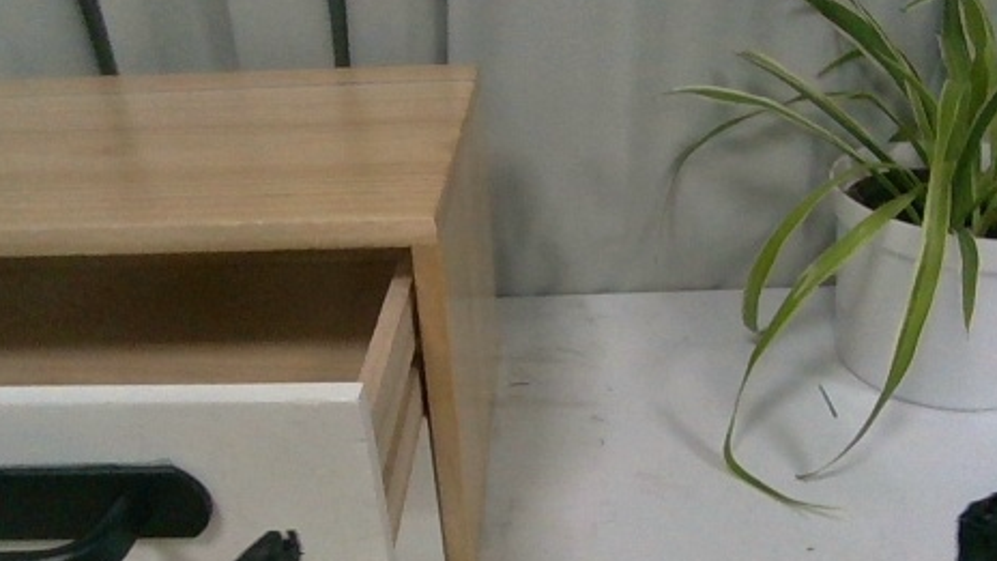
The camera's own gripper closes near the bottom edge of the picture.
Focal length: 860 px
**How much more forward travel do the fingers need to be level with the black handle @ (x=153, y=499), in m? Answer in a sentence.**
Counting only the direction the gripper points, the black handle @ (x=153, y=499) is ahead of the jaw tips by 0.123 meters.

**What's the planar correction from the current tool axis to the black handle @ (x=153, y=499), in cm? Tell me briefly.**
Go 12.2 centimeters left and 10.0 centimeters down.

